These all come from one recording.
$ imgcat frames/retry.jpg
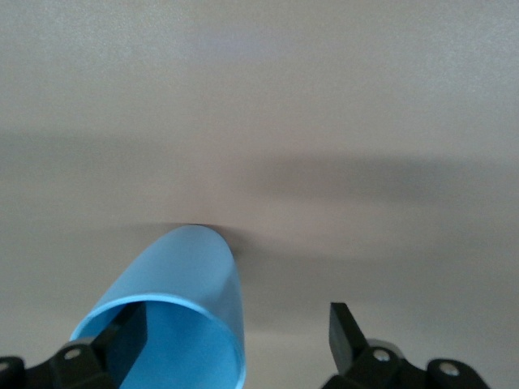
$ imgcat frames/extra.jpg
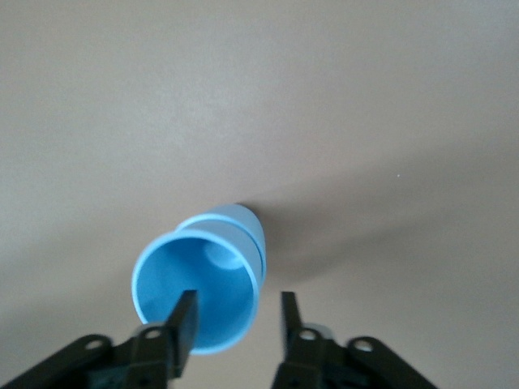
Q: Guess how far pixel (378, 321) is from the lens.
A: 34.7cm
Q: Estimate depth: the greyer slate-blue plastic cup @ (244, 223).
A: 25.9cm
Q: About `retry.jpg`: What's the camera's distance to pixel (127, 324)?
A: 12.9cm
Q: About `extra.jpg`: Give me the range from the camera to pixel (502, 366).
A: 34.6cm
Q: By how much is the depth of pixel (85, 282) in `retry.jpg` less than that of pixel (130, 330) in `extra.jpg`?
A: 12.1cm
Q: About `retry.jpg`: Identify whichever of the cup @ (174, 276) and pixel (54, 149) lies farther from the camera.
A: Pixel (54, 149)
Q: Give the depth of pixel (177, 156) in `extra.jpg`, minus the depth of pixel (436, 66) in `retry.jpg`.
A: 13.7cm
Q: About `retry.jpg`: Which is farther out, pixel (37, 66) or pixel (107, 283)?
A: Pixel (107, 283)
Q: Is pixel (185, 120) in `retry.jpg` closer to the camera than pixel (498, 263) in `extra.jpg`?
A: Yes
